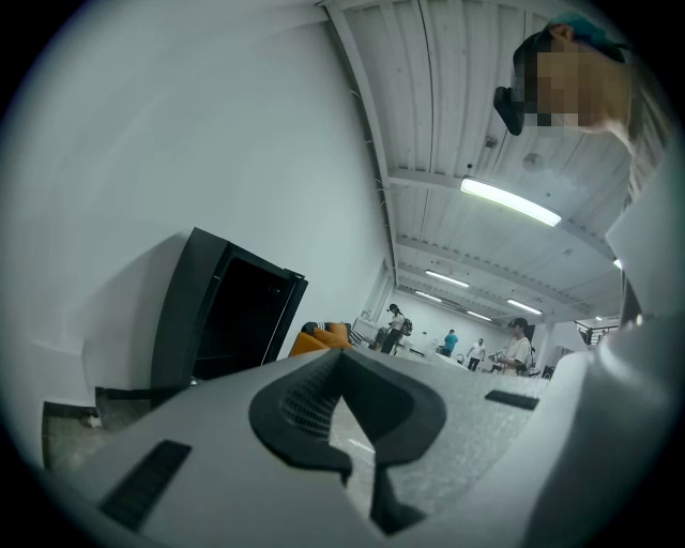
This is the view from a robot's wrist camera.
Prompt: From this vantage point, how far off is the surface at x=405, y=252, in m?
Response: It's roughly 4.226 meters from the lens.

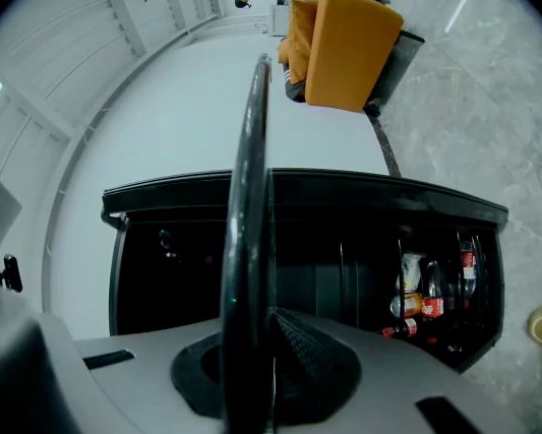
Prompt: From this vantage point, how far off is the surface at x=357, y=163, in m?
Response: It's roughly 0.716 meters from the lens.

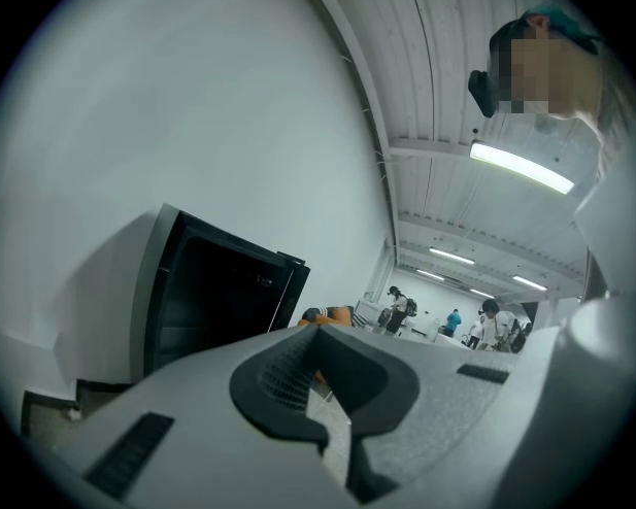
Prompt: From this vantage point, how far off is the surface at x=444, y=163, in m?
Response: It's roughly 1.480 meters from the lens.

